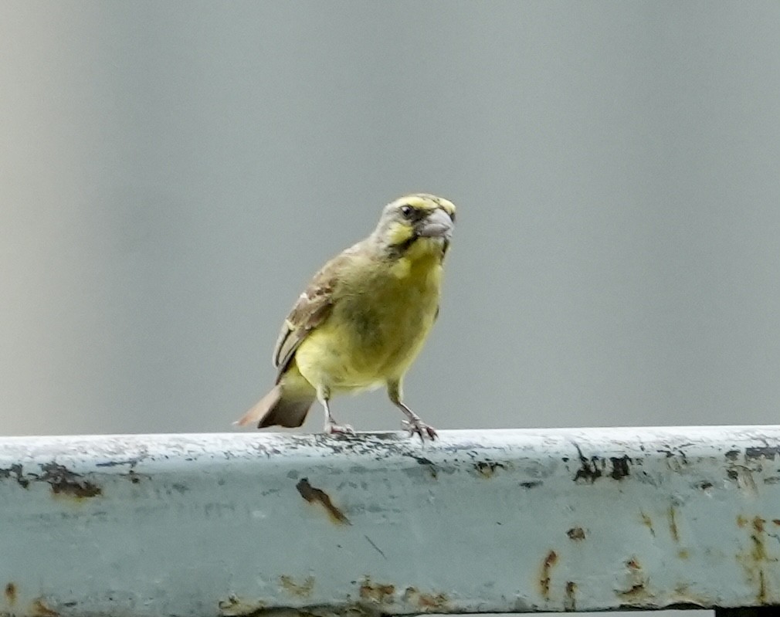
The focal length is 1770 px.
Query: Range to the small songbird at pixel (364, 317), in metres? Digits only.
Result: 0.59
